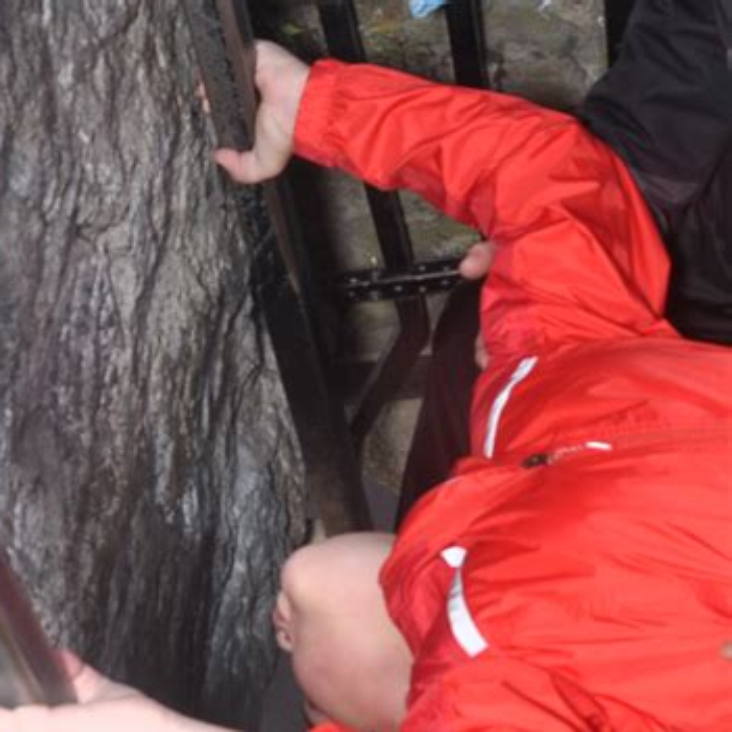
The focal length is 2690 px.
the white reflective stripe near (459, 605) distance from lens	208 cm
